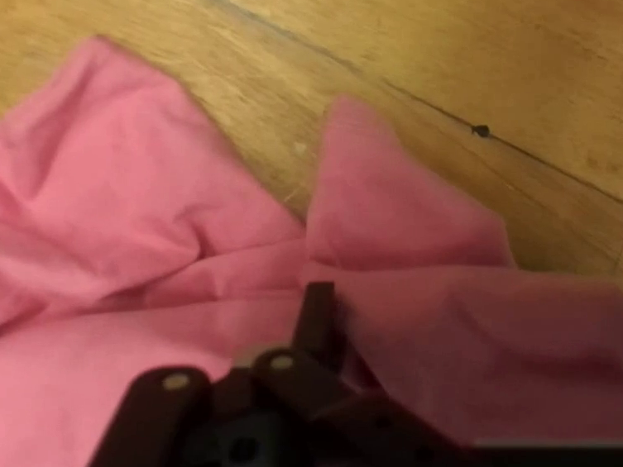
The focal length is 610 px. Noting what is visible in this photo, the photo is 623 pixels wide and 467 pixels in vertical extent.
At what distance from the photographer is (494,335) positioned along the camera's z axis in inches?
5.97

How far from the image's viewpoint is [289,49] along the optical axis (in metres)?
0.21

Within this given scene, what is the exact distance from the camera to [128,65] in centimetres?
19.4

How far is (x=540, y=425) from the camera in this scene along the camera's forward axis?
0.15 meters

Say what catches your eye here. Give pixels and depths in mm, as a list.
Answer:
- pink shirt (29, 269): 178 mm

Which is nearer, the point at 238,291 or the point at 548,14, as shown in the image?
the point at 238,291

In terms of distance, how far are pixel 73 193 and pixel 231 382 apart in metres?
0.10

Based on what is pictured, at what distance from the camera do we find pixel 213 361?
6.54 inches

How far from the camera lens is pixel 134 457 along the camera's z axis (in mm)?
94

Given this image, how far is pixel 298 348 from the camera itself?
0.404 ft

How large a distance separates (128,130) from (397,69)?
0.09 meters

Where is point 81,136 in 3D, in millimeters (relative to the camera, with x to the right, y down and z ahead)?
(-70, -30, 196)

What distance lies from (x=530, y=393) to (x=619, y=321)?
0.03 metres

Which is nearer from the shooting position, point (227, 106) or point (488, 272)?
point (488, 272)

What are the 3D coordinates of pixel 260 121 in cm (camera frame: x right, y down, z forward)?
(-1.7, -3.8, 20.9)

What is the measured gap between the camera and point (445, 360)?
149mm

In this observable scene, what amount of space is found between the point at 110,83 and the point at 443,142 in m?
0.11

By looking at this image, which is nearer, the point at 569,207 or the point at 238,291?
the point at 238,291
